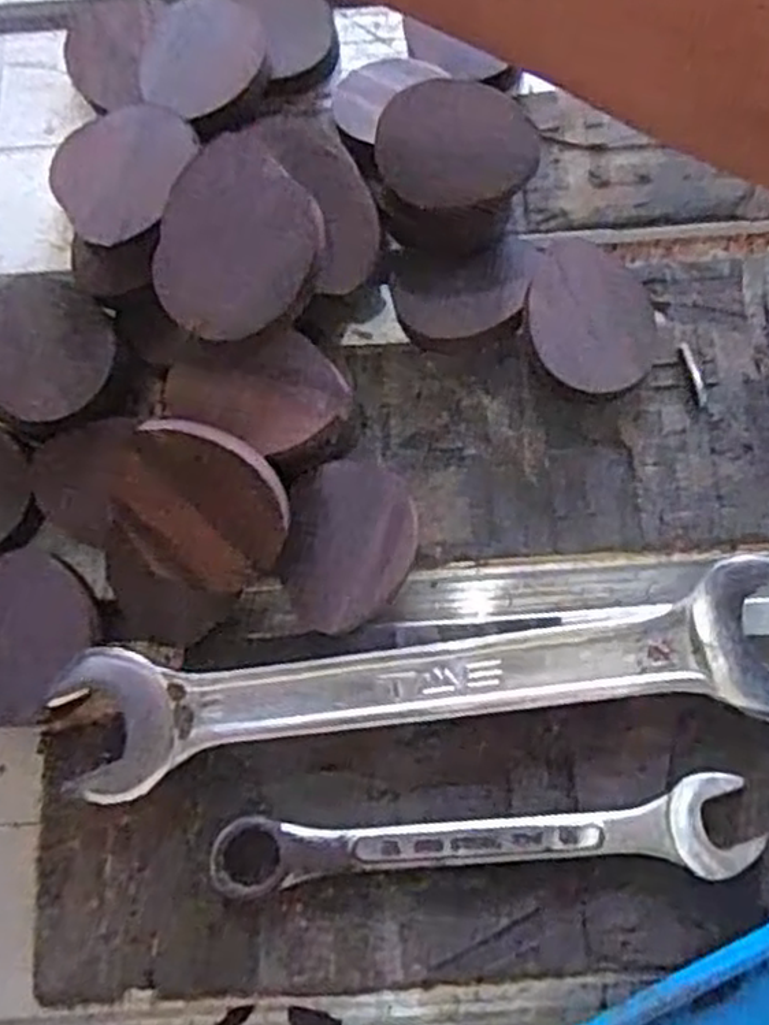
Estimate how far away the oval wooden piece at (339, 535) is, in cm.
24.3
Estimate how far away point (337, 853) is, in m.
0.220
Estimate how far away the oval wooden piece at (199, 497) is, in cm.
22.4
